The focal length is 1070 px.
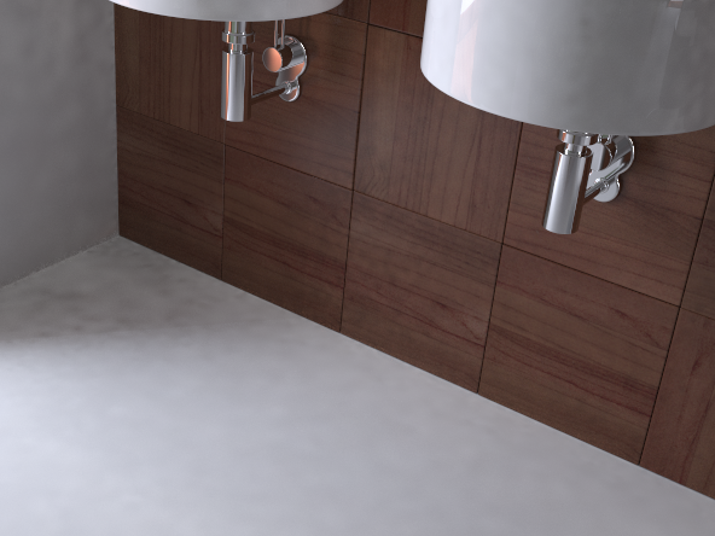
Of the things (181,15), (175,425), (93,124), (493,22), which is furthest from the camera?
(93,124)

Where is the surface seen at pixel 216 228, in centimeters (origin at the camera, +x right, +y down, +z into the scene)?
(-30, -8, 226)

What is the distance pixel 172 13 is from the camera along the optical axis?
61.8 inches

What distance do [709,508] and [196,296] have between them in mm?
1079

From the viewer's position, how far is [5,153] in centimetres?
209

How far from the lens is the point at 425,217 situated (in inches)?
76.3

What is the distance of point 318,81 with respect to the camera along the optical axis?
196cm

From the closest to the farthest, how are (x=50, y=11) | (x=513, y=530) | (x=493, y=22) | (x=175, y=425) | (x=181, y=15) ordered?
(x=493, y=22) → (x=181, y=15) → (x=513, y=530) → (x=175, y=425) → (x=50, y=11)

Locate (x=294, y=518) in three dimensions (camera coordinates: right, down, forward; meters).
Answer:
(-0.10, 0.39, 1.67)

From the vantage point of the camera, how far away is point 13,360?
6.49 feet

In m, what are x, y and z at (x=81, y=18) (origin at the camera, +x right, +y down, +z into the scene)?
(-0.56, -0.50, 2.14)

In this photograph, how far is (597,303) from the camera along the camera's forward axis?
1.80 meters

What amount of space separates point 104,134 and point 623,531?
1339 millimetres

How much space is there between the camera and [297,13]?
63.6 inches

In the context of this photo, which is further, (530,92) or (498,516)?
(498,516)

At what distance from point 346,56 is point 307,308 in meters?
0.55

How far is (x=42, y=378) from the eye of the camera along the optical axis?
76.3 inches

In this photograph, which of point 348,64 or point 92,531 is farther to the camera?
point 348,64

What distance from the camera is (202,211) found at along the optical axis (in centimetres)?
227

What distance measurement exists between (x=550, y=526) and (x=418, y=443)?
0.27 metres

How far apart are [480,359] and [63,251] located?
96cm

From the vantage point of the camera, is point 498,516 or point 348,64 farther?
point 348,64

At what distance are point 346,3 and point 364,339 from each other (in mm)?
660
